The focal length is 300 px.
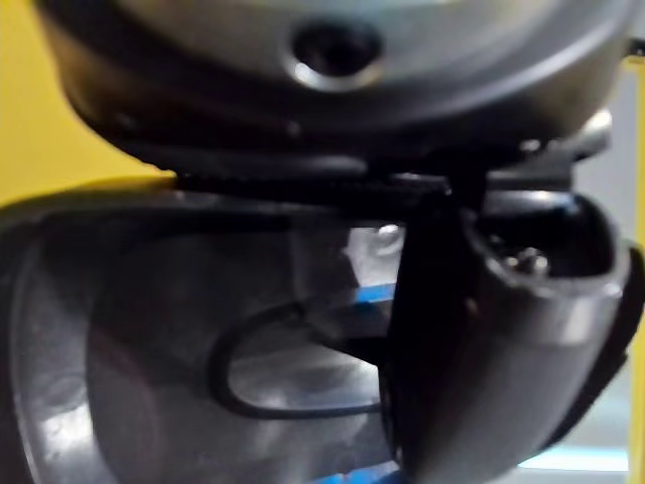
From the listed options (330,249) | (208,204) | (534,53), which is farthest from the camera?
(330,249)

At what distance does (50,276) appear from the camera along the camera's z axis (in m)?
0.07

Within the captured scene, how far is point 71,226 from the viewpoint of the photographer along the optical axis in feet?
0.22

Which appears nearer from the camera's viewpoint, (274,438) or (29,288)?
(29,288)

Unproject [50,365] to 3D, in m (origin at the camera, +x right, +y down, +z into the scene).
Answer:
(-0.076, 0.029, 0.080)

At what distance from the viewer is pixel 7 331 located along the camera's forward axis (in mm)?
70

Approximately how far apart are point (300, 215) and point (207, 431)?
82 millimetres

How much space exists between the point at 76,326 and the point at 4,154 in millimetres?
61

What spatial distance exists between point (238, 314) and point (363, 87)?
0.247 ft

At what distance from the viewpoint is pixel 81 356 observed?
8.5 centimetres

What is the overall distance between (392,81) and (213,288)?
7.4cm

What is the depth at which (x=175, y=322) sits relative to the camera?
9.1 centimetres

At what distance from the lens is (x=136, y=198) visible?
64mm

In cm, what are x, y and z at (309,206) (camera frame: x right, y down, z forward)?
(-0.6, -1.1, 6.5)

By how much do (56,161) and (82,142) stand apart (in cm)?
1.0

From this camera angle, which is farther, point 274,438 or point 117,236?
point 274,438

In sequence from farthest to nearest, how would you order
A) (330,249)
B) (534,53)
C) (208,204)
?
(330,249)
(208,204)
(534,53)

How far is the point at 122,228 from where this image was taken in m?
0.07

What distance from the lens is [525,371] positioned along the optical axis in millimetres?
50

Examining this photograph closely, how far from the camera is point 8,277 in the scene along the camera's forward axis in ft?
0.22

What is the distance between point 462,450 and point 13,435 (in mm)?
110

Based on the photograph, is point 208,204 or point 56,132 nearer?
point 208,204

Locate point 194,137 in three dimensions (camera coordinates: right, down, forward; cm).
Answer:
(-2.4, -2.0, 5.0)
